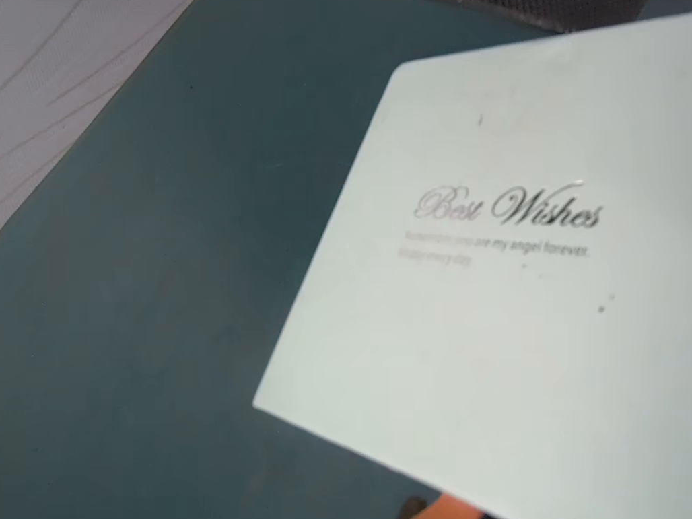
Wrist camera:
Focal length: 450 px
**Report the depth value at the surface at <124, 151>.
[a] 11.5 cm
[b] 19.9 cm
[c] 34.3 cm
[d] 59.2 cm**
c

**The surface at <274, 294> is how far from the camera?
[a] 18.0 cm
[b] 35.2 cm
[c] 134.0 cm
[d] 68.7 cm**
a

**Can you tell how far the surface at <147, 249> is from the camera?
[a] 43.3 cm
[b] 25.9 cm**
b

**does the camera sit more than 40 cm from the surface at <122, 511>
[a] No
[b] Yes**
a

**I want the one farther from the camera, the surface at <249, 468> or the surface at <91, 11>.
[a] the surface at <91, 11>
[b] the surface at <249, 468>**
a

**What's the camera's distance to the surface at <255, 160>?
[a] 23.5 cm
[b] 15.0 cm
[c] 9.6 cm**
a

**Can you estimate how far the surface at <147, 249> is from the surface at <91, 11>?
[a] 14.4 cm
[b] 24.7 cm**
b

